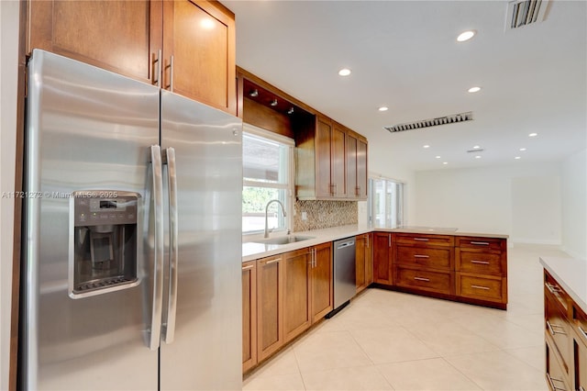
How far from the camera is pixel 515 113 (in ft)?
11.5

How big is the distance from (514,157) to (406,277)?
4990mm

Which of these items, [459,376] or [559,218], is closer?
[459,376]

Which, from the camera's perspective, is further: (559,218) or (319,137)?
(559,218)

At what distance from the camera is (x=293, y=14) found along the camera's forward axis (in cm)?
171

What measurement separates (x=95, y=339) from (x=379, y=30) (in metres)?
2.17

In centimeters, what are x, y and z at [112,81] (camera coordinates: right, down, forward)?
(-67, -42, 107)

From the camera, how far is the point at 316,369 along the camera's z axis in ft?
7.21

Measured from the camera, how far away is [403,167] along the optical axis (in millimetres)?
8328

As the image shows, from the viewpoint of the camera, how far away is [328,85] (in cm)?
274

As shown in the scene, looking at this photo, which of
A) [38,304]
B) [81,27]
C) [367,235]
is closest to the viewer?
[38,304]

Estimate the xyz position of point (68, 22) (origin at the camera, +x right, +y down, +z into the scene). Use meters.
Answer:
(-0.79, -0.61, 1.01)

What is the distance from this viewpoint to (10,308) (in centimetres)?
89

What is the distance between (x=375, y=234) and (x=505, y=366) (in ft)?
7.27

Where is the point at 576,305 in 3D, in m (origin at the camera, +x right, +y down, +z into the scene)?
(1.22, 0.47, 1.24)

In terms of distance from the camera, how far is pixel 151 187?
3.76 feet

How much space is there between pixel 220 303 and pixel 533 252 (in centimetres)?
831

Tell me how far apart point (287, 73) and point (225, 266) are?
176cm

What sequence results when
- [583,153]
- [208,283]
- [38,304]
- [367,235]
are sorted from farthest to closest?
[583,153], [367,235], [208,283], [38,304]

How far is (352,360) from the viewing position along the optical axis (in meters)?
2.32

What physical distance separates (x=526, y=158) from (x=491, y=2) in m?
6.95

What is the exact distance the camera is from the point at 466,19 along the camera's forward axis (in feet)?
5.74
